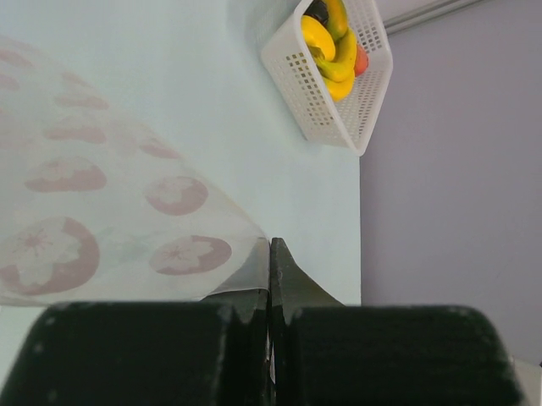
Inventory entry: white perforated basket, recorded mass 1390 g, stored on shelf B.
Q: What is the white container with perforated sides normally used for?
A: Storing and carrying items
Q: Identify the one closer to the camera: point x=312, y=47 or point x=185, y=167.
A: Point x=185, y=167.
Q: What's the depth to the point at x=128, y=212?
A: The depth is 35.8cm.
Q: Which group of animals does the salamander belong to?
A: Amphibians
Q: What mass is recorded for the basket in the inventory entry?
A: 1390 g
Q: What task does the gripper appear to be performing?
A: Grasping a thin, patterned sheet-like item
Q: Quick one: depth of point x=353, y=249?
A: 77.0cm from the camera.
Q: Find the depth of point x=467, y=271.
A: Depth: 70.1cm.
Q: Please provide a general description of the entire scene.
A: A dark gripper is positioned over a pale work surface, with its tips at the edge of a thin, translucent sheet-like item bearing reddish rounded prints. A white perforated basket containing yellow, red and dark items that resemble produce stands near the edge of the surface. A plain greyish area is visible beyond the surface on the right.
